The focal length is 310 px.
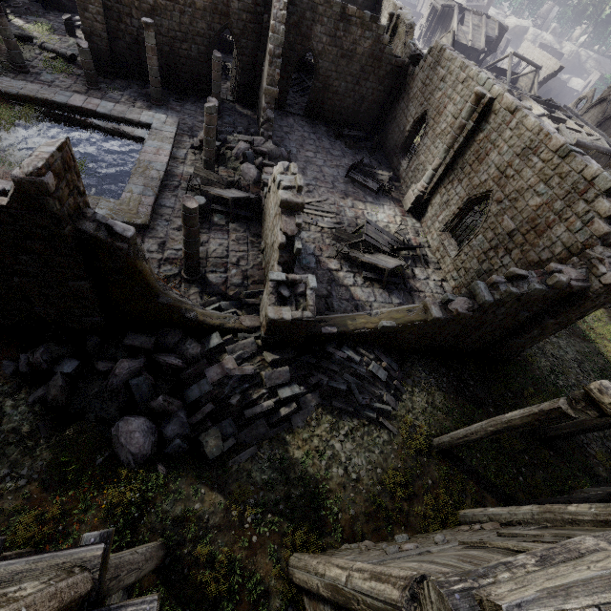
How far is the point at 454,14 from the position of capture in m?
46.1

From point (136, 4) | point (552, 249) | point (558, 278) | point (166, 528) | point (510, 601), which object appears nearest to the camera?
point (510, 601)

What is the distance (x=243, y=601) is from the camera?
639 centimetres

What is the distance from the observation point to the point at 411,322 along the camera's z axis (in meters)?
10.7

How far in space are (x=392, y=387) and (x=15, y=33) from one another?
29.9 meters

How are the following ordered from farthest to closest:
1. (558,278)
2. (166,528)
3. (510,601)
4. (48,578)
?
(558,278) → (166,528) → (510,601) → (48,578)

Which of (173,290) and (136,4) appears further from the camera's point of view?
(136,4)

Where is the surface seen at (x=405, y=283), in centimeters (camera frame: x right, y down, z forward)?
(473, -106, 1449)

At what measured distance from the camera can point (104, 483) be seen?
6961mm

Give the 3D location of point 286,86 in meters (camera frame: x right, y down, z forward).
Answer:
(-1.30, -15.25, 21.27)

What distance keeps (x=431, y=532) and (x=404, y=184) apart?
19.0m

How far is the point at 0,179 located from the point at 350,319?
14927 millimetres

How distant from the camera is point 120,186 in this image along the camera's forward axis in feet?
46.0

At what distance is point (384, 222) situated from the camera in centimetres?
1741

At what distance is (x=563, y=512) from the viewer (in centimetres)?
612

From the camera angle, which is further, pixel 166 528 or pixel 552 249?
pixel 552 249

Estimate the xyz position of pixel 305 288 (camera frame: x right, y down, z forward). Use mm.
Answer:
(-14, -503, 9195)

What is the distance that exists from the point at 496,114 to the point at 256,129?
12670 millimetres

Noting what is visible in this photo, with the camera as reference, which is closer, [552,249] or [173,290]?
[173,290]

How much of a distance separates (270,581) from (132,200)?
1374 centimetres

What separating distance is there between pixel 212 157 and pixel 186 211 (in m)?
7.22

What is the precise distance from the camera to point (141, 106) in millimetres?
18219

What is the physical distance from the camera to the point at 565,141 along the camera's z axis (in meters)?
10.7
